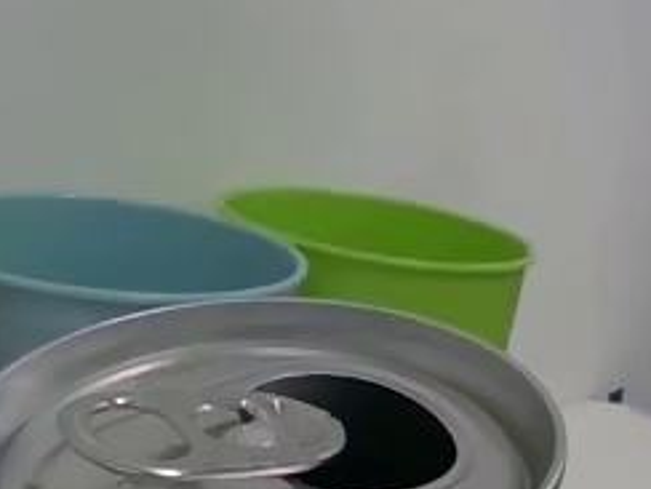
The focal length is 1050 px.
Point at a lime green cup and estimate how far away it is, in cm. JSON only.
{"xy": [441, 265], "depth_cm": 47.4}
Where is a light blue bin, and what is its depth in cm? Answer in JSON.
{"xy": [1, 279], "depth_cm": 35.5}
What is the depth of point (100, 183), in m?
0.528
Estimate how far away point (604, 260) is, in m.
0.947
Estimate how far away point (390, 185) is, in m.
0.693
